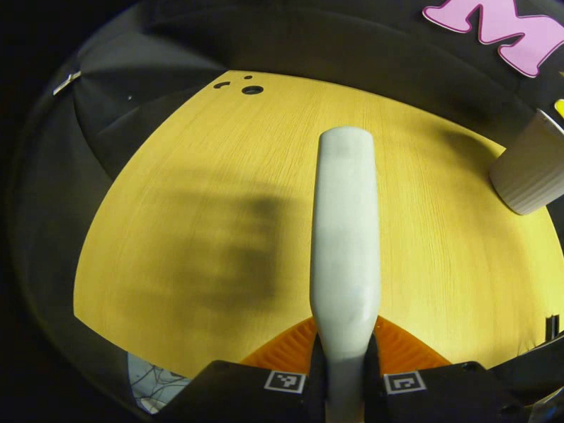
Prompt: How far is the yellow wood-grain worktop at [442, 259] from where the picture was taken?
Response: Roughly 10.4 in

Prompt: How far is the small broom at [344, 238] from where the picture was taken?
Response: Roughly 4.0 in

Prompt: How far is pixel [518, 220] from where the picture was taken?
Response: Roughly 11.6 in

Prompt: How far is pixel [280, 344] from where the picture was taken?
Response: Roughly 3.8 in

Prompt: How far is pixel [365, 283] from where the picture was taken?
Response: Roughly 3.6 in

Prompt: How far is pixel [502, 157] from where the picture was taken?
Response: Roughly 12.7 in

